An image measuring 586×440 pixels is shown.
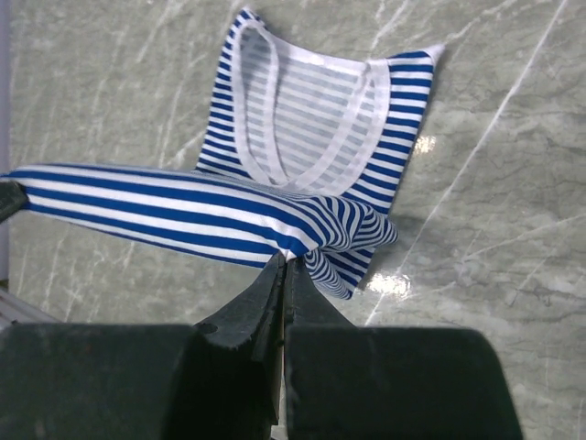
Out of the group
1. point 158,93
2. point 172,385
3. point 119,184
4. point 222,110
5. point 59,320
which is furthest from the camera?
point 59,320

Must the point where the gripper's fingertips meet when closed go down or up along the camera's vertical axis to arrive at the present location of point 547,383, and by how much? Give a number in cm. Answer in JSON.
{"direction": "down", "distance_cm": 9.2}

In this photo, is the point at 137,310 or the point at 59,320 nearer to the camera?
the point at 137,310

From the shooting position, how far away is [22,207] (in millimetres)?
200

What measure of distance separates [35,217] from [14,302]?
0.166m

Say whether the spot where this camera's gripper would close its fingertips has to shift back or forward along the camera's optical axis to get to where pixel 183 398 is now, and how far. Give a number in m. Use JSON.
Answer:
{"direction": "back", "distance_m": 0.116}

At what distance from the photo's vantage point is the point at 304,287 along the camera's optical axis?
10.5 cm

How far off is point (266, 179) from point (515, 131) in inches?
7.76

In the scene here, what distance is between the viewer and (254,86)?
1.085 ft

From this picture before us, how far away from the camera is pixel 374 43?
0.280 m

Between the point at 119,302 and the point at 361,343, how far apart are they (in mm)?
496

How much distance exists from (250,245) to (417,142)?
174mm

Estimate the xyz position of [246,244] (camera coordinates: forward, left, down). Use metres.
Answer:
(0.152, 0.022, 0.011)

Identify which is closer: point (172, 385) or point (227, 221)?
point (172, 385)

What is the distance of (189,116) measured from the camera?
1.243ft

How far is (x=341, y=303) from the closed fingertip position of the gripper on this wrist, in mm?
171

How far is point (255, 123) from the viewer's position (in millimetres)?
334

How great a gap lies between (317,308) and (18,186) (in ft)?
0.652

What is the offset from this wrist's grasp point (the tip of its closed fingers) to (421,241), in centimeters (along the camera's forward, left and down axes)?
(12.2, -9.7, -0.1)

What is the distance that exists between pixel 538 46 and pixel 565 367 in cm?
20.8

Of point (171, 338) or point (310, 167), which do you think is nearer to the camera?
point (171, 338)

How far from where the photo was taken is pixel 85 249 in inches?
19.21

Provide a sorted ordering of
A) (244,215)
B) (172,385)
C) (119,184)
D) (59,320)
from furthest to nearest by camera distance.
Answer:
(59,320) > (119,184) > (244,215) > (172,385)

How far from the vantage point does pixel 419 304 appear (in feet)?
0.901

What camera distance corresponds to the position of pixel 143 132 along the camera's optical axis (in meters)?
0.416

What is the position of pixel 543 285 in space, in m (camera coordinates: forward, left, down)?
(0.235, -0.160, 0.044)

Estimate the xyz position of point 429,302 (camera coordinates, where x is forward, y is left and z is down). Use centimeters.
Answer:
(27.1, -9.8, 6.3)
